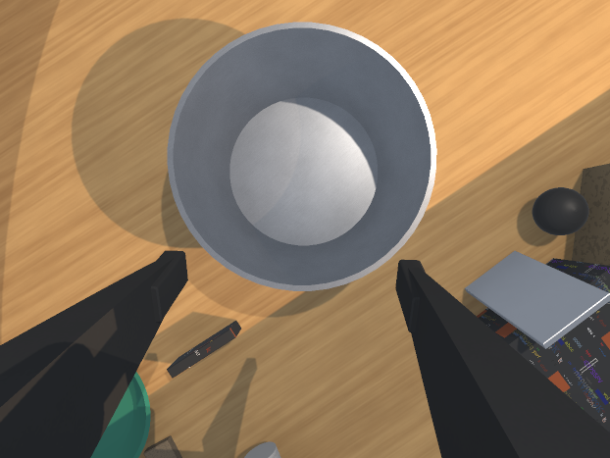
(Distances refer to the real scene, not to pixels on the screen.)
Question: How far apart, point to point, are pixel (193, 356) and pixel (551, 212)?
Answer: Around 0.329 metres

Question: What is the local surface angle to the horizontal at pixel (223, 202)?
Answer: Around 73 degrees

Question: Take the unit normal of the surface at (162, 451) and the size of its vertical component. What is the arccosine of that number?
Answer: Around 1 degree

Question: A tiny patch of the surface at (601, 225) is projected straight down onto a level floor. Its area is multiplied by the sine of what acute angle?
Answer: Around 0 degrees

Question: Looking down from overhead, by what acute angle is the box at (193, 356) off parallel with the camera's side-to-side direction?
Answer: Around 33 degrees

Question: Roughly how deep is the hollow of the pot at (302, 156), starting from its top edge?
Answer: Around 0.081 metres

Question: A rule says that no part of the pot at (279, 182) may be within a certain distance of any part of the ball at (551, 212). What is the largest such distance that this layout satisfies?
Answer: Around 0.124 metres

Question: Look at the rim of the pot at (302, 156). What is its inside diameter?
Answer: Around 0.187 metres

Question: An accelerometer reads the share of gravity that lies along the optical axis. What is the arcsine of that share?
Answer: Around 89 degrees

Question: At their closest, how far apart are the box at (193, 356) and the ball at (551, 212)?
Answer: Around 0.284 metres

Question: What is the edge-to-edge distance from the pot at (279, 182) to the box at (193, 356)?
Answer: Around 0.067 metres

